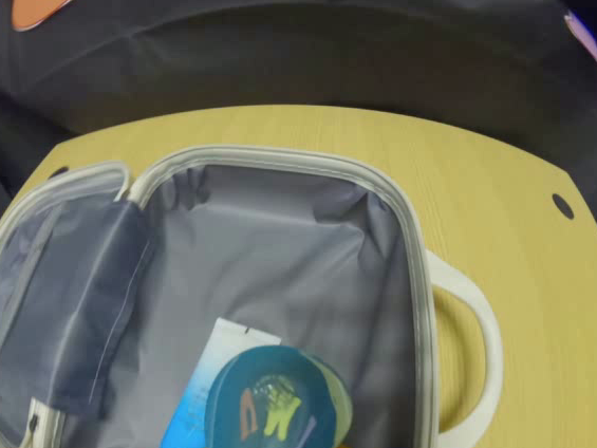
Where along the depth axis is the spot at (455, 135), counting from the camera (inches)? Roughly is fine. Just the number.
19
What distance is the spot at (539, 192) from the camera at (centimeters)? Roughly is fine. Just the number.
41
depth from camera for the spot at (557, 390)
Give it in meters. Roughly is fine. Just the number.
0.22
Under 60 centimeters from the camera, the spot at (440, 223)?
Yes.
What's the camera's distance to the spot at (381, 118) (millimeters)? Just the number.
498
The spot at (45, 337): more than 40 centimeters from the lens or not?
No.
